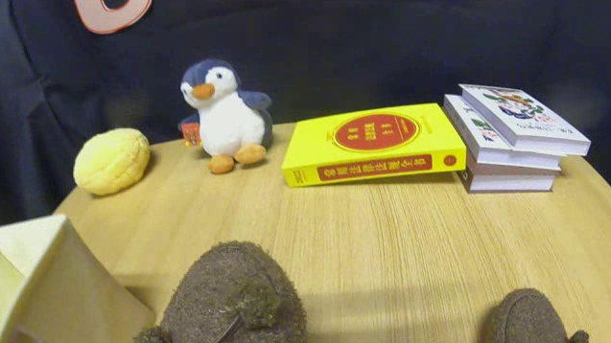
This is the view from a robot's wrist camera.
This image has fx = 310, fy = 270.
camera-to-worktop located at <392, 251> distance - 0.339 meters
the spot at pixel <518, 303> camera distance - 0.196 meters
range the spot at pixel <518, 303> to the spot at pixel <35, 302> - 0.384 meters
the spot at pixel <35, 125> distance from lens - 0.734 meters
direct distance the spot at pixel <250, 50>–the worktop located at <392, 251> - 0.582 meters
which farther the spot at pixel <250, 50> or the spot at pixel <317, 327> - the spot at pixel <250, 50>
